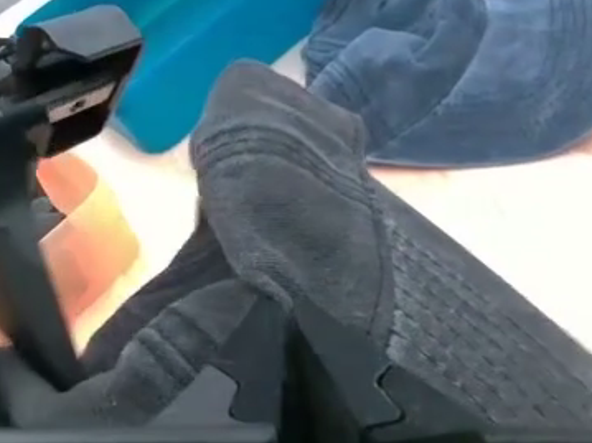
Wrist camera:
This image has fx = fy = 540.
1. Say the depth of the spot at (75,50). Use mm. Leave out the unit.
142
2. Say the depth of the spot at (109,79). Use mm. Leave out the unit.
165
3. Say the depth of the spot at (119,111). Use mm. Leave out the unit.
348
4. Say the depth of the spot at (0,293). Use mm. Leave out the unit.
128
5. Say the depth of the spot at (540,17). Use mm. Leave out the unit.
317
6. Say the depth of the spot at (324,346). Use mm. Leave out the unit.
82
